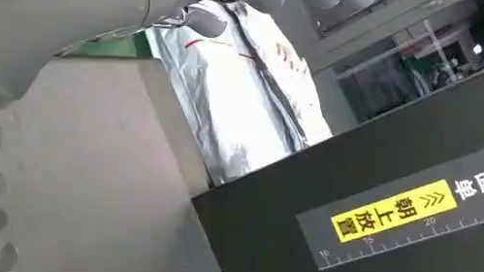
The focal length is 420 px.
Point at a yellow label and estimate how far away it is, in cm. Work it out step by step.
Position in the image: (425, 201)
Edge pixels: (336, 231), (451, 192)
Size in pixels = sqrt((451 - 336)^2 + (231 - 192)^2) = 121 px
Real size ≈ 8.6 cm
Distance from the camera = focal length * real size / size in pixels = 420 * 8.6 / 121 = 29.9 cm
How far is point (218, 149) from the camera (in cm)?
41.6
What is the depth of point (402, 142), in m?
0.293
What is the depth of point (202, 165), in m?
0.404
